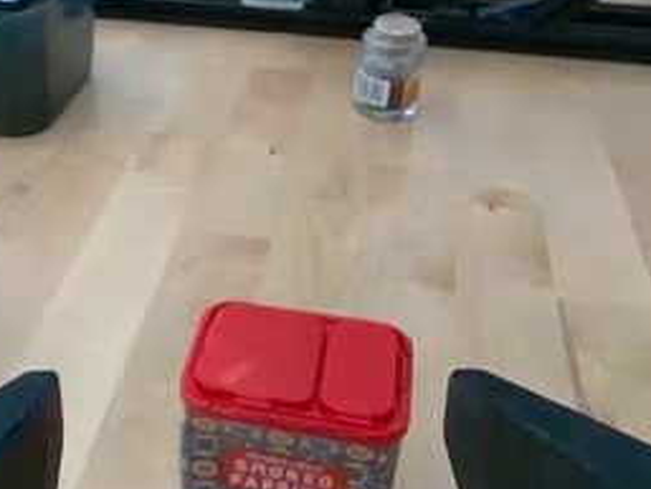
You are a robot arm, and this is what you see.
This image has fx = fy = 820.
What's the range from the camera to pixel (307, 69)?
61.2 centimeters.
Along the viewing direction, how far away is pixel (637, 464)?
8.2 centimeters.
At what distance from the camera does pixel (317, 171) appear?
49.3 centimeters.
